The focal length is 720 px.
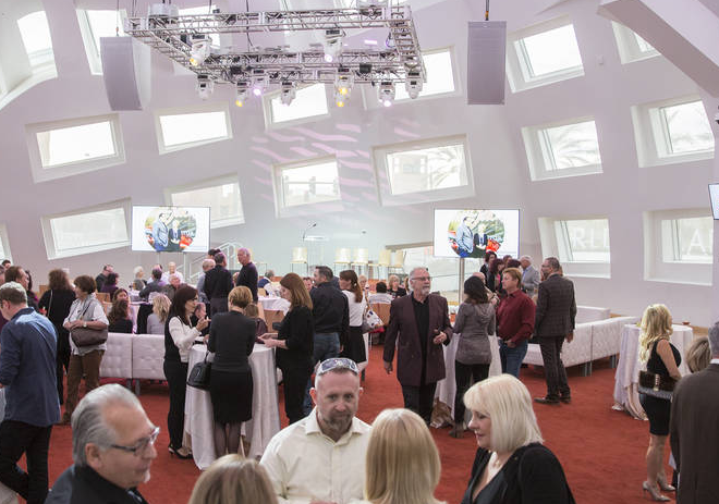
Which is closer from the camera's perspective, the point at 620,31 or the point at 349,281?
the point at 349,281

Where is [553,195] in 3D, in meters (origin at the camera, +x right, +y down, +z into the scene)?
(3.80, -1.11, 14.09)

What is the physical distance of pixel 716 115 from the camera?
9664mm

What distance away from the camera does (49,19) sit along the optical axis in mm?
14408

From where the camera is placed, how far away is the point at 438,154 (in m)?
15.8

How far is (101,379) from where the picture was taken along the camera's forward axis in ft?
26.1

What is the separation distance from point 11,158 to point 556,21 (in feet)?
36.6

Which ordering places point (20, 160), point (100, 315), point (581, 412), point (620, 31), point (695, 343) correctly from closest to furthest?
point (695, 343)
point (100, 315)
point (581, 412)
point (620, 31)
point (20, 160)

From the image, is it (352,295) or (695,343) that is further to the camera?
(352,295)

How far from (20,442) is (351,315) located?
14.4ft

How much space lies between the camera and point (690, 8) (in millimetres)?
8791

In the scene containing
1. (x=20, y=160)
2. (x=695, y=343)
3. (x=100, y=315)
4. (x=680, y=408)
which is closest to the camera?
(x=680, y=408)

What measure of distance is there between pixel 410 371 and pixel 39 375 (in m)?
2.79

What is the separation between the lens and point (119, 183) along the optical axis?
1571 cm

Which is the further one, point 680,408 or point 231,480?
point 680,408

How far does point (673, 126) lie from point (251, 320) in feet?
33.7

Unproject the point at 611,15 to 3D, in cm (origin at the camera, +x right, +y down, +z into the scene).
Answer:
(313, -294, 891)

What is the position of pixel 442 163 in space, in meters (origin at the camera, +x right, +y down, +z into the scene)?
(1.83, -1.95, 15.82)

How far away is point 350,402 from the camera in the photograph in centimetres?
228

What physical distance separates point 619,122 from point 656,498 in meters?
9.17

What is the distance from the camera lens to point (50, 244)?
1579 centimetres

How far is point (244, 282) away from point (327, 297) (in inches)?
140

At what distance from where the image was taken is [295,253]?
626 inches
